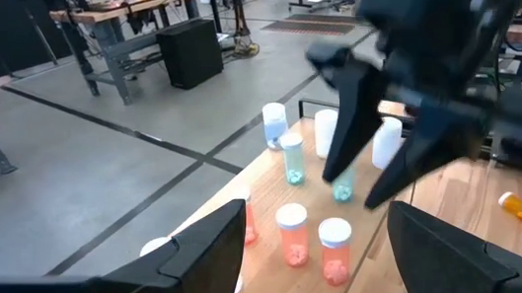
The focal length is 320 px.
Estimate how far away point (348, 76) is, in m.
0.247
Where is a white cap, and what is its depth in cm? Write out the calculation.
Pixel: (335, 228)
Endpoints: (319, 233), (351, 233)
Span in the image = 351 - 319 = 32 px
Actual span ≈ 2.6 cm
Distance from the camera = focal length × actual span / span in the image = 320 × 2.6 / 32 = 26.0 cm
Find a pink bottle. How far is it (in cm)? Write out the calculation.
Pixel: (290, 216)
Endpoints: (282, 235), (308, 234)
Span in the image = √((308 - 282)² + (235 - 234)²) = 26 px
Actual span ≈ 2.3 cm
Distance from the camera = focal length × actual span / span in the image = 320 × 2.3 / 26 = 28.3 cm
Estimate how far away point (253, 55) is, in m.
4.094
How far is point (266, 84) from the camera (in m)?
3.322
